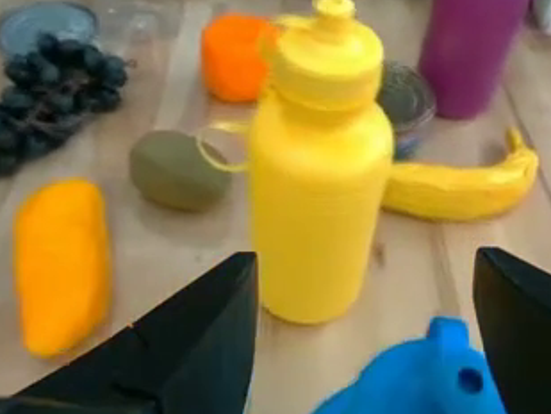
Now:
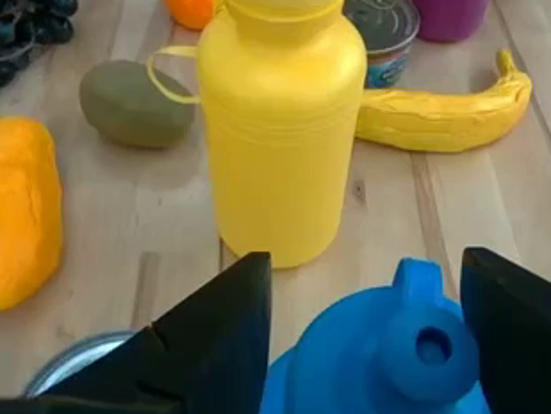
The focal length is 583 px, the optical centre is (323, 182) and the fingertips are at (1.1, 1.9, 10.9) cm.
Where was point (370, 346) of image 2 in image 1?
[415, 383]
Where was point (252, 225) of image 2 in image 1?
[287, 286]
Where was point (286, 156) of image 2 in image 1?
[320, 224]
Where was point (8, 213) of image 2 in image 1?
[67, 266]
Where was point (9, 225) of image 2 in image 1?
[68, 277]
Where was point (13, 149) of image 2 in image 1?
[74, 208]
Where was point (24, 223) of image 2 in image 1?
[80, 276]
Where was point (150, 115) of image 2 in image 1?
[189, 180]
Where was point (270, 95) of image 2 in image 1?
[309, 171]
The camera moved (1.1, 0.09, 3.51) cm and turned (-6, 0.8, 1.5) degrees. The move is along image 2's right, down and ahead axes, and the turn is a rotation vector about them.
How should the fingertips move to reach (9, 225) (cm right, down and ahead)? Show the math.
In image 1: (68, 277)
Lens distortion: small
With the camera's turn undone = (68, 277) rotated by (6, -0.8, -1.5) degrees = (63, 222)
Parallax in x = 63 - 9 = 54 px
Pixels from centre = 63 - 323 = -260 px
Depth = (focal length * move right - pixels from centre * move ahead) / parallax = (583 * 1.1 - (-260) * 3.51) / 54 = (641.3 - (-912.6)) / 54 = 1553.9 / 54 = 28.8 cm
Right of the camera ~ -15.7 cm
Down from the camera ~ 2.2 cm
From the fingertips = (right, down, depth) - fingertips = (-15.7, 2.2, 28.8) - (1.1, 1.9, 10.9) = (-16.8, 0.3, 17.9) cm
Would the fingertips close on that exact spot? no
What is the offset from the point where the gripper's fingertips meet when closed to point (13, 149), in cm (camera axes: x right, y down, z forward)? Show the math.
In image 1: (74, 208)
Lens distortion: small
With the camera's turn undone = (74, 208) rotated by (6, -0.8, -1.5) degrees = (64, 154)
Parallax in x = 64 - 13 = 51 px
Pixels from centre = 64 - 323 = -259 px
Depth = (focal length * move right - pixels from centre * move ahead) / parallax = (583 * 1.1 - (-259) * 3.51) / 51 = (641.3 - (-909.09)) / 51 = 1550.39 / 51 = 30.4 cm
Right of the camera = (x - centre x) * depth / focal length = (13 - 323) * 30.4 / 583 = -16.2 cm
Down from the camera = (y - centre y) * depth / focal length = (149 - 182) * 30.4 / 583 = -1.7 cm
From the fingertips = (right, down, depth) - fingertips = (-16.2, -1.7, 30.4) - (1.1, 1.9, 10.9) = (-17.3, -3.6, 19.5) cm
Would the fingertips close on that exact spot? no
